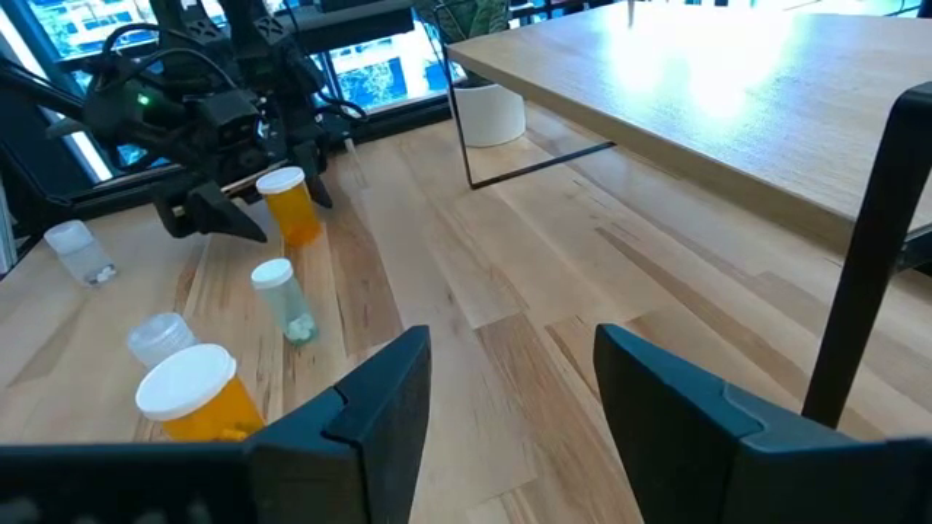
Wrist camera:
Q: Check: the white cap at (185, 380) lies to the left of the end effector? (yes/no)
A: Yes.
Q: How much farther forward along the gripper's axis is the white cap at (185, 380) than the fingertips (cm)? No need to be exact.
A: 10
